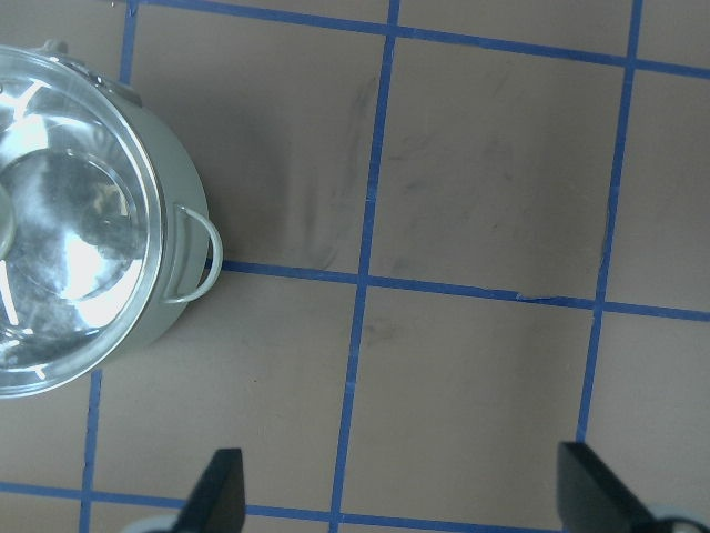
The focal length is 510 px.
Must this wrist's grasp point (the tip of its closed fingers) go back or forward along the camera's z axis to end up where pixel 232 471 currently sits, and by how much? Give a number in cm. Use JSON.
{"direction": "back", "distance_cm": 2.8}

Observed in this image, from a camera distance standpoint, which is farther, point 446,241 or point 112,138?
point 446,241

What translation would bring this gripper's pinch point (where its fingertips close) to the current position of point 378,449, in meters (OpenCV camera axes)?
(0.006, 0.123, 0.346)

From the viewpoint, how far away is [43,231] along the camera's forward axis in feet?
1.344

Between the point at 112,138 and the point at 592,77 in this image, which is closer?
the point at 112,138

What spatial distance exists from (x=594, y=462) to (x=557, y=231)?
40.0 centimetres

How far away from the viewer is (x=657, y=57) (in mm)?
493

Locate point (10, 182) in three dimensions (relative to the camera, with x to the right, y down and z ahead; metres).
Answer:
(-0.286, -0.066, 0.415)

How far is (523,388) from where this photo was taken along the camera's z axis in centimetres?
50.8

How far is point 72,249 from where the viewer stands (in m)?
0.412

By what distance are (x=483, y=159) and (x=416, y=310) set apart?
159 millimetres

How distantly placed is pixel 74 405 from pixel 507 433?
1.386 feet

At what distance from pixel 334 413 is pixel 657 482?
33.6 centimetres

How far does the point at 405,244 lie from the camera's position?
494 mm

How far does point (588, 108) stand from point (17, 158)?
50.7 centimetres

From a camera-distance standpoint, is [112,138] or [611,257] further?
[611,257]

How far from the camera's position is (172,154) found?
39.3 centimetres

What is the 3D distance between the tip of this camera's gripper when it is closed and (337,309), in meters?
0.338

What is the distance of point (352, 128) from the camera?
486 mm

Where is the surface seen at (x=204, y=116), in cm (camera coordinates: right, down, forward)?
(-14.7, -13.8, 48.0)

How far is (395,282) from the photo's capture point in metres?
0.496

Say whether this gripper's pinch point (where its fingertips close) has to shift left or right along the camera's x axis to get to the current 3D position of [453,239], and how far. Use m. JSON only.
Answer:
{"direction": "right", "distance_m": 0.078}

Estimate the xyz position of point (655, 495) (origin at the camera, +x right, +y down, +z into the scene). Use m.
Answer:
(0.299, 0.237, 0.519)

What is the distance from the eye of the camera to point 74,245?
1.351 feet

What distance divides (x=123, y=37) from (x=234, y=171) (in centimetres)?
15.9
